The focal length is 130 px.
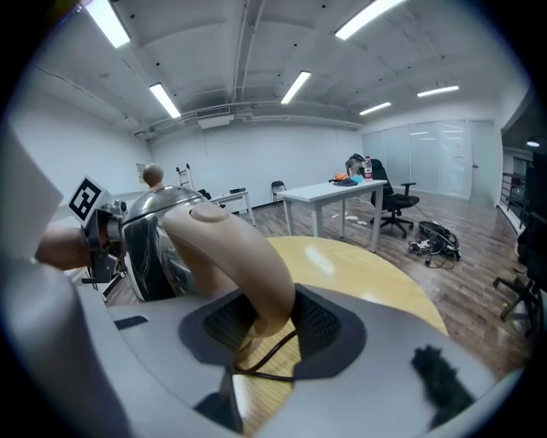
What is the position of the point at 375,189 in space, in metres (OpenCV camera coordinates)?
(0.859, -0.259, 0.932)

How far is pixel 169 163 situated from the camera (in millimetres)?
3146

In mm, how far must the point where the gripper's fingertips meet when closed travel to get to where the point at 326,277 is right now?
197

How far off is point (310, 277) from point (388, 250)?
1.540 m

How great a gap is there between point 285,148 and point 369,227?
3.716m

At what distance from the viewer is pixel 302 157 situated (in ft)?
14.471

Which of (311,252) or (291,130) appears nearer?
(311,252)

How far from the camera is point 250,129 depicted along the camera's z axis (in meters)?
3.653

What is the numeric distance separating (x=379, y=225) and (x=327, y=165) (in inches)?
174.34

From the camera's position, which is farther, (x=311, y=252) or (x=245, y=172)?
(x=245, y=172)

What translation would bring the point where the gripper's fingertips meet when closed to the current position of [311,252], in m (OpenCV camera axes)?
(0.107, 0.039, 0.240)

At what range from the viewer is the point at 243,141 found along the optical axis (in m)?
3.688

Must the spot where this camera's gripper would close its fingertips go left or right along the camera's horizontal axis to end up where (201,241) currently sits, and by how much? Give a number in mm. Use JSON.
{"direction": "left", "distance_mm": 42}

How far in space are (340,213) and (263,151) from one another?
3448 mm

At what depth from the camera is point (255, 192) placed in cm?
421.0

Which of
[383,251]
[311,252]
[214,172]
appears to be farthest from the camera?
[214,172]

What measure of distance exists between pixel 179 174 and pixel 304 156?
4.253m

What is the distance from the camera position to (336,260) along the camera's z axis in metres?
0.293

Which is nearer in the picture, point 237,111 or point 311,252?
point 311,252

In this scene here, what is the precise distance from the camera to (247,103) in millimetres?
2612

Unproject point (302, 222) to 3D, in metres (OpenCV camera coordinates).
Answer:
(0.529, 0.063, 2.449)

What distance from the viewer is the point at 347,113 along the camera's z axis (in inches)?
156.56

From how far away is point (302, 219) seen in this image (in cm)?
264.1

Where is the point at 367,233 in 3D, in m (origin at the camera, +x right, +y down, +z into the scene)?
(1.316, 0.193, 1.607)

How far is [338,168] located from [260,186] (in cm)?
343.7

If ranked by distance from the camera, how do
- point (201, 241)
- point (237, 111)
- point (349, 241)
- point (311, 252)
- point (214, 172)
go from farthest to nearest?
1. point (214, 172)
2. point (237, 111)
3. point (349, 241)
4. point (311, 252)
5. point (201, 241)

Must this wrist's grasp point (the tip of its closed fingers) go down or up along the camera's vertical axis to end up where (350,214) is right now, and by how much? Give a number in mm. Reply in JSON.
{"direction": "up", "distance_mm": 158}
